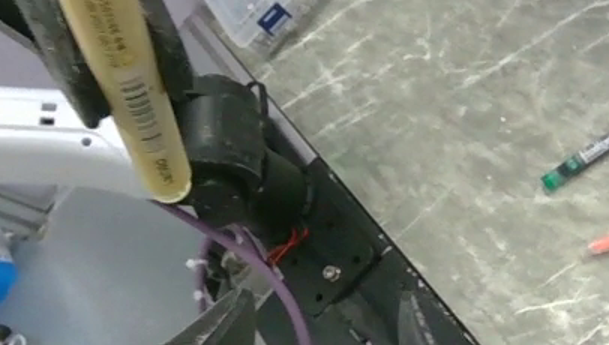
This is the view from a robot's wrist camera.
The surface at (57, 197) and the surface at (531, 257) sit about 22 in from each other.
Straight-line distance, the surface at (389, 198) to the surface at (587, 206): 6 in.
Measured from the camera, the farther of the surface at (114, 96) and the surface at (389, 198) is the surface at (389, 198).
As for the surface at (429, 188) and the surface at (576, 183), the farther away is the surface at (429, 188).
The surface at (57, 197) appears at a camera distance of 30 in.
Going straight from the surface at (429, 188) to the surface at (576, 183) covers 4 in.
